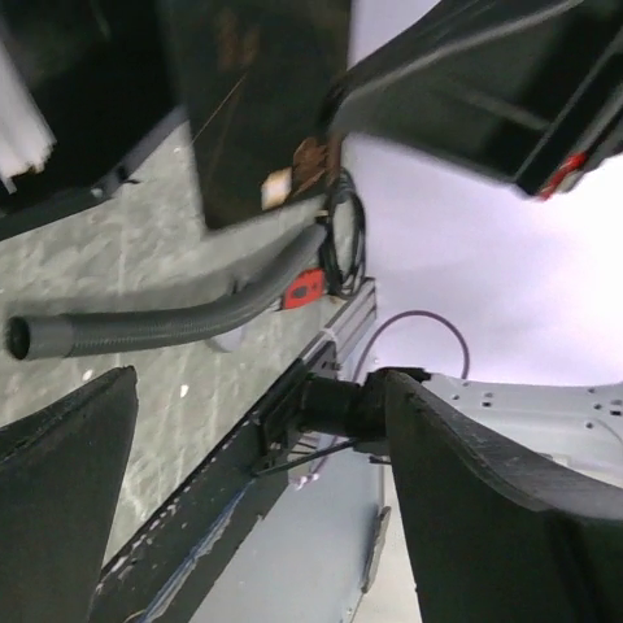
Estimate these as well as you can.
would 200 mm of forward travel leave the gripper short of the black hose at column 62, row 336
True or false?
false
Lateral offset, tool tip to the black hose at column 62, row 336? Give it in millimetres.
left 111 mm
